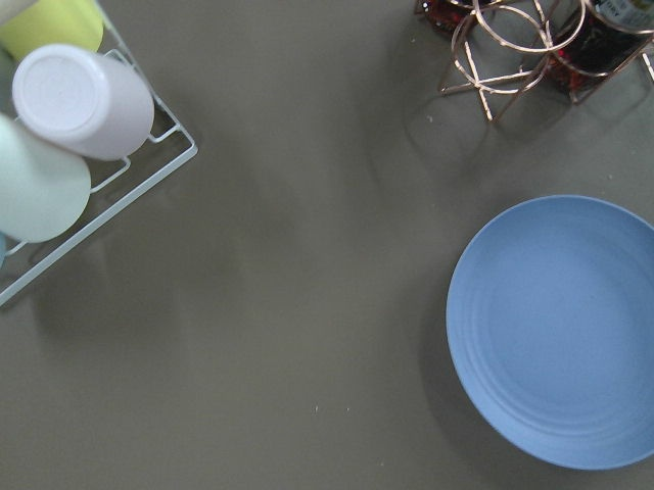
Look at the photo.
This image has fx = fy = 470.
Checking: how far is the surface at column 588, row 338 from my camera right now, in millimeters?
427 millimeters.
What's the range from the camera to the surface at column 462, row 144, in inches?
18.3 inches.
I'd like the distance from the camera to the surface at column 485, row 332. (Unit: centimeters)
42.3 centimeters.
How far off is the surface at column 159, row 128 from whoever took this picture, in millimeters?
459 millimeters.
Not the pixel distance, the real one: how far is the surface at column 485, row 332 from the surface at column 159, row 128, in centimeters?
36.0 centimeters.
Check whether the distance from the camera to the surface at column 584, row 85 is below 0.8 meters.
Yes.
